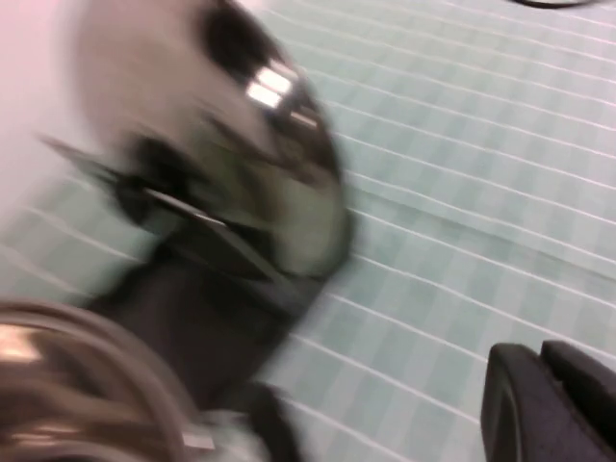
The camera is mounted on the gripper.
The distance between the lens and the lid located at (280, 173) is 13.0in.
The camera sees pixel (473, 110) at a depth of 25.3in.
Of pixel (128, 102) and pixel (208, 366), the lower depth value goes to pixel (128, 102).
The lid located at (280, 173) and pixel (207, 32) are 3.3in apart.
From the lens, pixel (207, 32) is about 11.8in away.
Pixel (214, 319) sits 17.8in from the camera.
As for pixel (573, 85) and pixel (166, 28), the farther away is pixel (573, 85).
